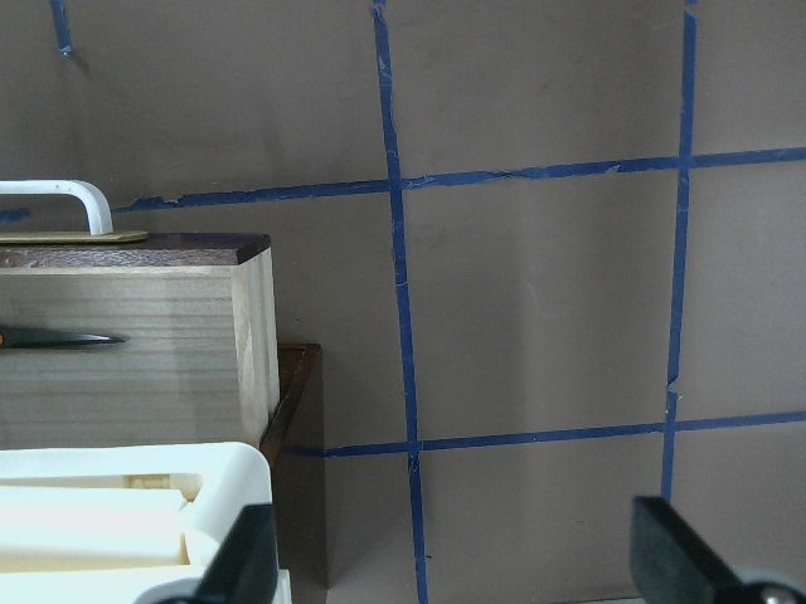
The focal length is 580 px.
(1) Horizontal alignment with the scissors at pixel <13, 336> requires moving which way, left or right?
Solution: left
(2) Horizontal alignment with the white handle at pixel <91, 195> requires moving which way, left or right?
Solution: left
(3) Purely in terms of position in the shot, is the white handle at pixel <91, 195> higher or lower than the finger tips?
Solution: higher
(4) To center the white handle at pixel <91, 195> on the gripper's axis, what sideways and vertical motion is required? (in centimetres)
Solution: left 18.7, up 10.2
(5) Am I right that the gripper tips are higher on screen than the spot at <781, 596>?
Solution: yes
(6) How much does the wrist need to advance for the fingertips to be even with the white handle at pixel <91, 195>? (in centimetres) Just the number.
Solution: 17.3
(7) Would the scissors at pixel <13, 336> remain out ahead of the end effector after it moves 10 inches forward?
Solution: no
